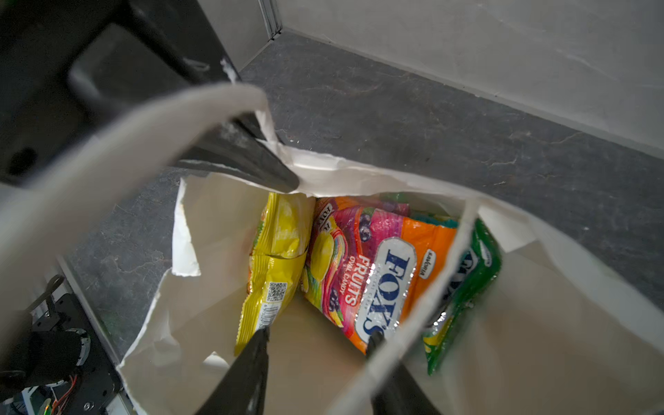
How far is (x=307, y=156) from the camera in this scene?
102mm

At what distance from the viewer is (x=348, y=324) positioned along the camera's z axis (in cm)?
21.4

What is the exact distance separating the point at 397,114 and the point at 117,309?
0.587 meters

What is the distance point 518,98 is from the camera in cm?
42.0

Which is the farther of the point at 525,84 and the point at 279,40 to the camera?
the point at 279,40

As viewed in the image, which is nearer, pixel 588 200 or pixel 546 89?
pixel 588 200

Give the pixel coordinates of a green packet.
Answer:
(470, 284)

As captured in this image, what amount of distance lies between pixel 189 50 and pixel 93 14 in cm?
2.3

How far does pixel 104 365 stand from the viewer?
0.338m

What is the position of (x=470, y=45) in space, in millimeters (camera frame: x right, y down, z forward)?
(278, -276, 422)

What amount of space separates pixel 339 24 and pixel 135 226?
613mm

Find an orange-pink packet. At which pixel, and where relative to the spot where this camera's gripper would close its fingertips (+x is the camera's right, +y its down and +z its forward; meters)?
(377, 273), offset (0.052, 0.003, 0.104)

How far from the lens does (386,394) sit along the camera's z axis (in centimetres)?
6.7

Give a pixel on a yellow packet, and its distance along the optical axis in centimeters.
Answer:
(277, 258), 19.1 centimeters

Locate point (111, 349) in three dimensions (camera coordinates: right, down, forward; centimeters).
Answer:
(-31.4, 20.2, 35.4)

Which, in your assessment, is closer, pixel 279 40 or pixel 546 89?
pixel 546 89

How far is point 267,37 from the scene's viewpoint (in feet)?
2.244

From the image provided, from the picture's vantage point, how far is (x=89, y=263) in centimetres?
42.5

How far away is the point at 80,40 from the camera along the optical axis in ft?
0.197

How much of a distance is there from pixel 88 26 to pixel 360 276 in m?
0.203
